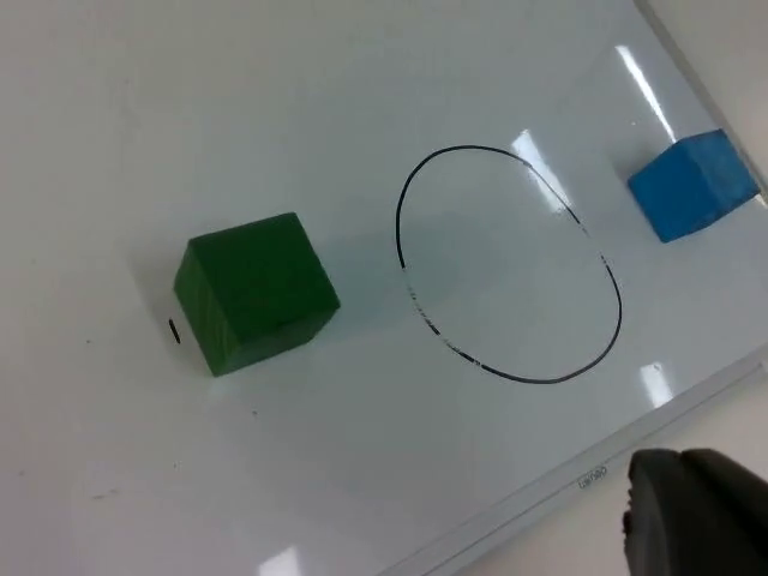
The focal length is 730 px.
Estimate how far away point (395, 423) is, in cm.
36.3
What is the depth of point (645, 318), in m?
0.46
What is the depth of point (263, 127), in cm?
40.8
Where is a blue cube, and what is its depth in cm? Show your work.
Location: (694, 184)
Endpoints: (667, 147), (715, 221)
Size in pixels = √((715 − 667)² + (221 − 147)²) = 88 px
Physical size ≈ 5.6 cm
Depth = focal length × physical size ÷ size in pixels = 730 × 5.6 ÷ 88 = 46.5 cm
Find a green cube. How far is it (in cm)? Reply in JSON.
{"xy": [255, 292], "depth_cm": 30.2}
